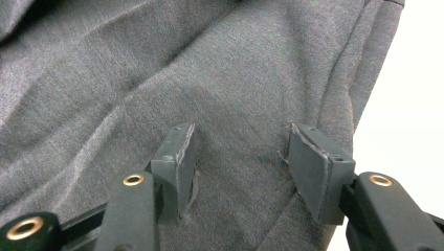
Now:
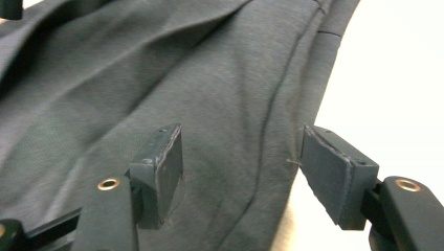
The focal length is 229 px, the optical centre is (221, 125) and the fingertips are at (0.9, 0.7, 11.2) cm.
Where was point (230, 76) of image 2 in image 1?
[282, 40]
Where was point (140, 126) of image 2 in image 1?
[181, 79]
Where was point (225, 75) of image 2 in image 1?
[276, 38]
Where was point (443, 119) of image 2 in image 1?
out of view
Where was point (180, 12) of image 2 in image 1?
out of view
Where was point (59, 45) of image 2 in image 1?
out of view
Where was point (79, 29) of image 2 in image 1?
out of view
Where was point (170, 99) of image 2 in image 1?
[213, 55]
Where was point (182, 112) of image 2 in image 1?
[227, 71]
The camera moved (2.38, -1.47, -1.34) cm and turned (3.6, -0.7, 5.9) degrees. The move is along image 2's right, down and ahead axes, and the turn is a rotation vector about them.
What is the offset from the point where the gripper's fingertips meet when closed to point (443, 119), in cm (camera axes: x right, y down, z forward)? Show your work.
In image 1: out of view, so can't triangulate
Depth ≈ 14.1 cm
Right of the camera = (x − centre x) × depth / focal length = (443 − 221) × 14.1 / 229 = 13.7 cm
Down from the camera = (y − centre y) × depth / focal length = (119 − 125) × 14.1 / 229 = -0.4 cm
From the fingertips = (right, down, depth) − fingertips = (13.7, -0.4, 14.1) − (0.9, 0.7, 11.2) = (12.8, -1.1, 2.9) cm
Is that point where the fingertips would close? no
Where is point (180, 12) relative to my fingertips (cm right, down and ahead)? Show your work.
In image 1: out of view, so can't triangulate
Depth ≈ 17.5 cm
Right of the camera ≈ -3.2 cm
Down from the camera ≈ -8.8 cm
From the fingertips = (right, down, depth) − fingertips = (-3.2, -8.8, 17.5) − (0.9, 0.7, 11.2) = (-4.1, -9.5, 6.3) cm
Is that point where the fingertips would close? no
